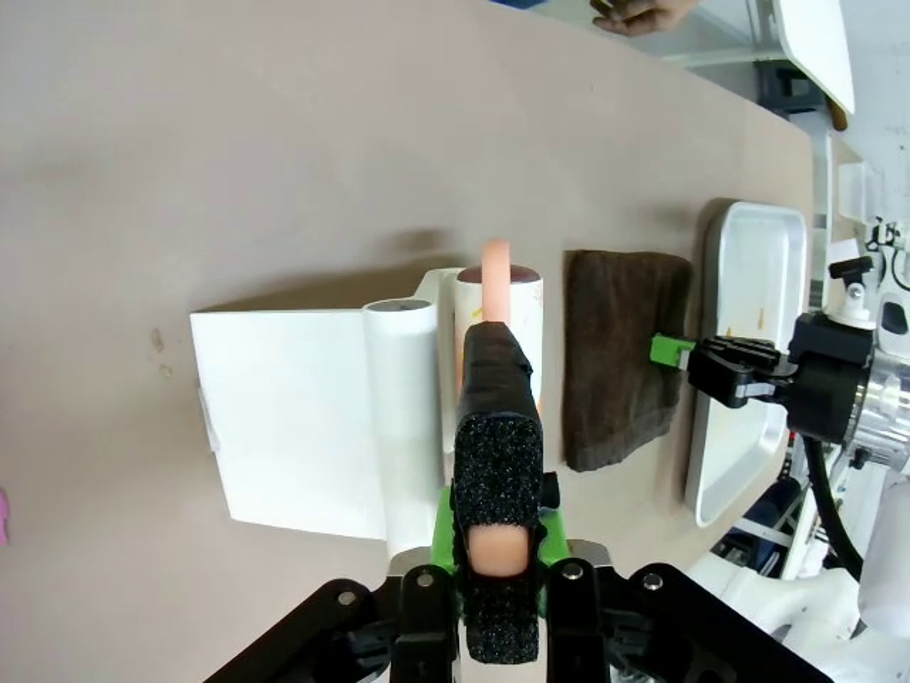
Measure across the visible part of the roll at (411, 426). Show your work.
Physical span ≈ 2.3 cm
Edges: (375, 428), (440, 426)
Apparent span = √((440 - 375)² + (428 - 426)²) = 65 px
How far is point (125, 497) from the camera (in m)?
0.196
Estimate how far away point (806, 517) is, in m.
1.828
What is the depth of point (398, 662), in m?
0.076
